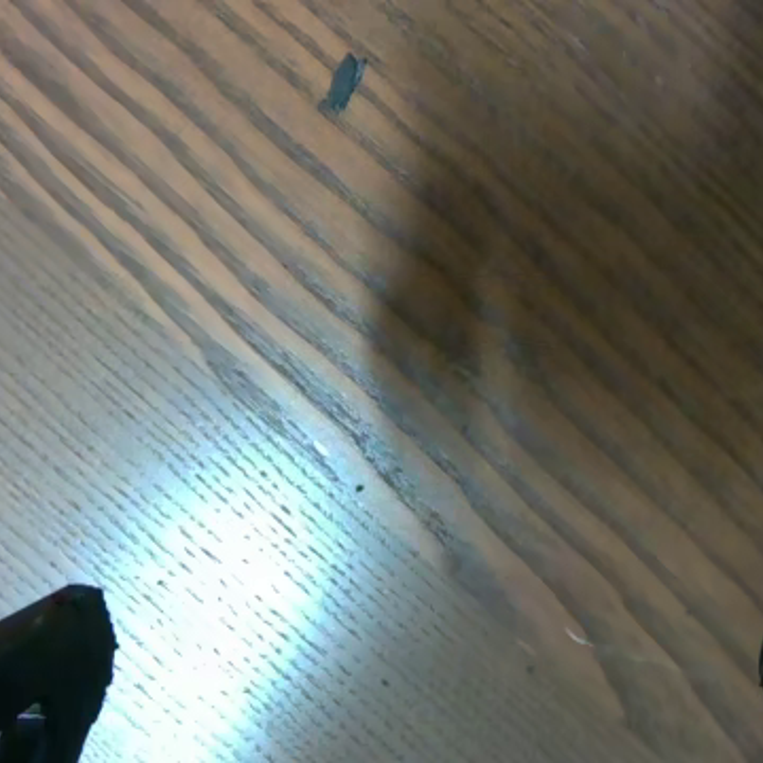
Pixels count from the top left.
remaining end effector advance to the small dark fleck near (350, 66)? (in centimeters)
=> 10.9
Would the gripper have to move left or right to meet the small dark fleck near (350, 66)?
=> left
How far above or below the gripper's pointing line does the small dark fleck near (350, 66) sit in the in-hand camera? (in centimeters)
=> up 6.8
